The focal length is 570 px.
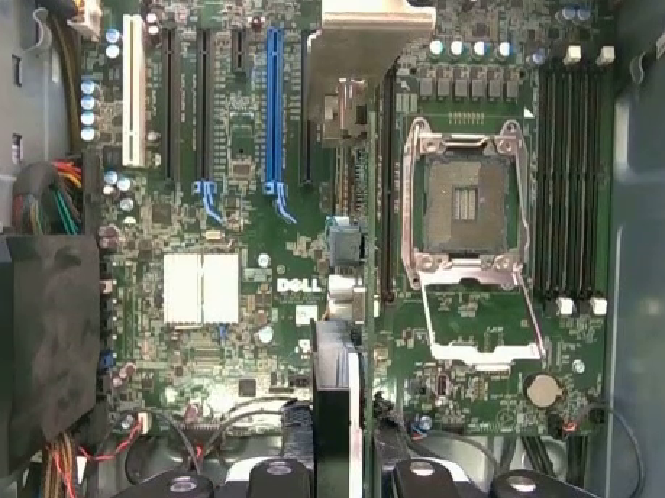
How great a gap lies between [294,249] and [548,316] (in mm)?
160

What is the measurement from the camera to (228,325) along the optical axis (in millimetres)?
342

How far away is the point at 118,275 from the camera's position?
33.8 centimetres

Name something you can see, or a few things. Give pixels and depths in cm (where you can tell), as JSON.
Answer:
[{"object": "motherboard", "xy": [226, 229], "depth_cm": 34.1}, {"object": "gpu", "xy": [336, 403]}]

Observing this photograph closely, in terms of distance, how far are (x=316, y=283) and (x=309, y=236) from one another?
0.093 ft

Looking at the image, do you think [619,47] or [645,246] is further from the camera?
[619,47]

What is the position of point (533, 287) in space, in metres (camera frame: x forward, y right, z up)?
(0.352, 0.123, -0.023)

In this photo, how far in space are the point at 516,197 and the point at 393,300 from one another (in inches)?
3.84

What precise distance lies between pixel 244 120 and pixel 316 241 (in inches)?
3.30

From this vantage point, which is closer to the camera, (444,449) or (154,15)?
(154,15)

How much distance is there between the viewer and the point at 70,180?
1.001 feet

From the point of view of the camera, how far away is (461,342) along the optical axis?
353mm

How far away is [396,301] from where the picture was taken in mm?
347

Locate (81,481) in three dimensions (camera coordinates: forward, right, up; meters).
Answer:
(0.301, -0.136, -0.126)

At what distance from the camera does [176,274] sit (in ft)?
1.10

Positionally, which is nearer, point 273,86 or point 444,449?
point 273,86

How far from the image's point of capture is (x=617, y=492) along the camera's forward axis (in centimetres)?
34.4

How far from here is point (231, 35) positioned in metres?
0.34
